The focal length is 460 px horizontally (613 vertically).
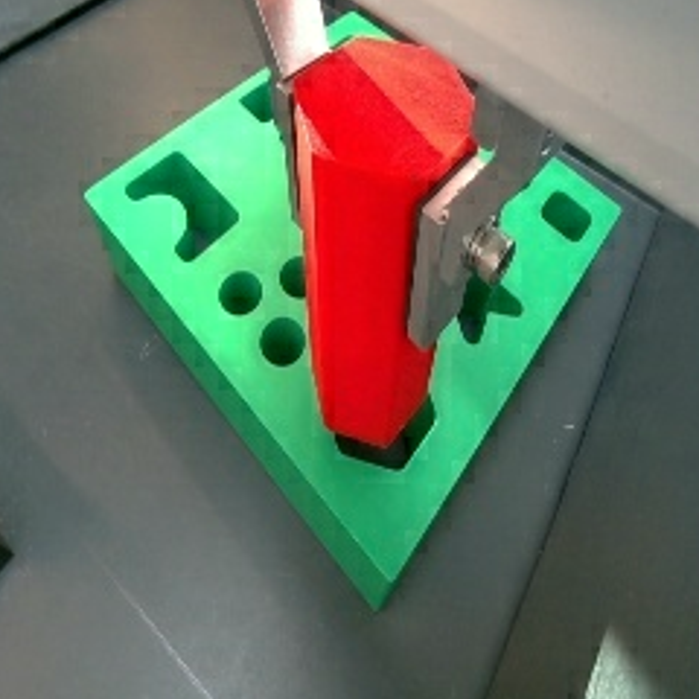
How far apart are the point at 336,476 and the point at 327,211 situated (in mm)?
100

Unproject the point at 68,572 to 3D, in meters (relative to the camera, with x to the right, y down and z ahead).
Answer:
(-0.137, 0.081, 0.220)

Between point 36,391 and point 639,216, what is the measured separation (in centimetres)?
42.6

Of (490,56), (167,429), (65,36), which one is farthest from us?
(65,36)

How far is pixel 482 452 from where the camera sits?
260 mm

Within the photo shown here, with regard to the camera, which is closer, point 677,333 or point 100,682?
point 100,682

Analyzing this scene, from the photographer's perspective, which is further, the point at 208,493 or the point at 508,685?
the point at 208,493

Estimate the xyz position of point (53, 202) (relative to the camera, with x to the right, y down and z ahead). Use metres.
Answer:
(-0.209, -0.078, 0.318)

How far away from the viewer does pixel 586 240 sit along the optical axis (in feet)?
0.873

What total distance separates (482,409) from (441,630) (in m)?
0.083

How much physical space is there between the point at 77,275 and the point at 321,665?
0.770 feet

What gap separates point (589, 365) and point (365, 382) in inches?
7.65

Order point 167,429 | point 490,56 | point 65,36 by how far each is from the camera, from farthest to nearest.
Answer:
1. point 65,36
2. point 167,429
3. point 490,56

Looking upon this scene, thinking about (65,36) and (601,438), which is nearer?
(601,438)

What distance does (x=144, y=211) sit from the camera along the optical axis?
0.827ft

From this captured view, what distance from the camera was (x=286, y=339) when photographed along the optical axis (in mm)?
239

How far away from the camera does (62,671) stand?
203 millimetres

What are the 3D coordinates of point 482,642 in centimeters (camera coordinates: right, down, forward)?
(6.4, 10.6, 21.9)

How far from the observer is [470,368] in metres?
0.224

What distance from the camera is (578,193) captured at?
283 millimetres

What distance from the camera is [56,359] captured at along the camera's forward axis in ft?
0.876

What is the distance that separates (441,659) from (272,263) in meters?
0.170

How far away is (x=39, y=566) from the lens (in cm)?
22.0
